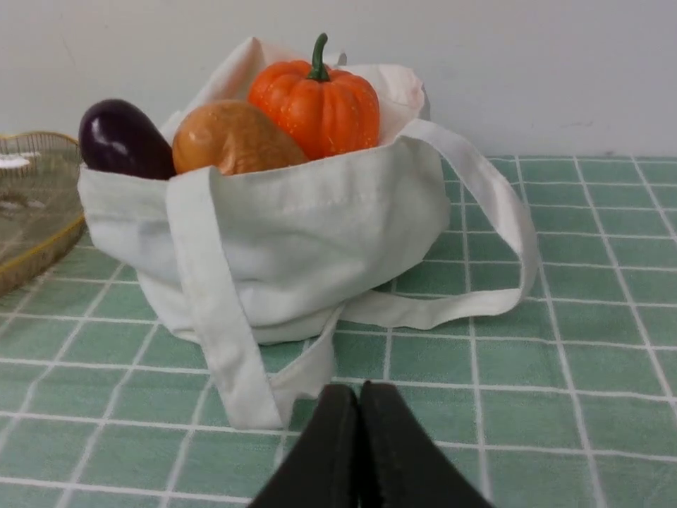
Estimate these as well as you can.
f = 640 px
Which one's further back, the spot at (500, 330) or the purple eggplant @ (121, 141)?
The spot at (500, 330) is farther.
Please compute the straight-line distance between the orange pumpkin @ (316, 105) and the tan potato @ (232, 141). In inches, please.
Approximately 3 inches.
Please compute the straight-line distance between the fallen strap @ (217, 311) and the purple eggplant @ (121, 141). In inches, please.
Around 4 inches, point to point.
